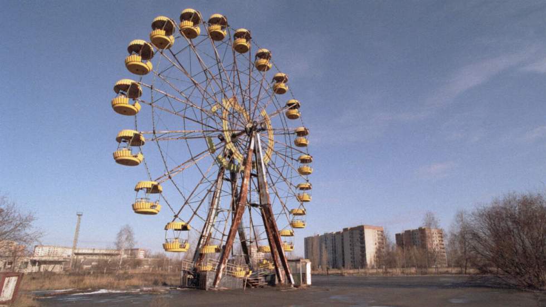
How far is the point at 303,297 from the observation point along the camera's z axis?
19.4 metres

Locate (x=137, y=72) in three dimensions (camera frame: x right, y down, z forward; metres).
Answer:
(-9.31, -5.54, 23.55)

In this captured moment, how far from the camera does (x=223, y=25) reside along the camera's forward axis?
93.6 feet

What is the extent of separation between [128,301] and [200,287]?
9.08 meters

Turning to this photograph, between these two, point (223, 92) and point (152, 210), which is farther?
point (223, 92)

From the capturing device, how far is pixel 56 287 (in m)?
30.0

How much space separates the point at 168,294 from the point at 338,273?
57.1m

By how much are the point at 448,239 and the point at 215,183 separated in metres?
62.8

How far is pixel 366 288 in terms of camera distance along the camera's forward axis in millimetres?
26359

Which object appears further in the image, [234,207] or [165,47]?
[234,207]

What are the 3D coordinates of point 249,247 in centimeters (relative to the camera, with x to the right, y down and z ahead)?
(-207, 838, 3073)

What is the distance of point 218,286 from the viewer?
24812 mm

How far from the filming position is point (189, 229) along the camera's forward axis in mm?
24781

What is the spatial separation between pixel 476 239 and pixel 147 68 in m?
26.0

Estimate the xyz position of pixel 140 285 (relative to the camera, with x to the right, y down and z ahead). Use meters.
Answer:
(-13.06, 12.98, 33.75)

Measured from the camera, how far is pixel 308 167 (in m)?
33.6

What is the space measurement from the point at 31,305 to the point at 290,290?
1558 cm

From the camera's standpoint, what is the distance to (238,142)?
3134 centimetres

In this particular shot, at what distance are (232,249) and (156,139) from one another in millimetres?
9995

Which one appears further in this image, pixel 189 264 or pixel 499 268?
pixel 189 264

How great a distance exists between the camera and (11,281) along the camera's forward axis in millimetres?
13086
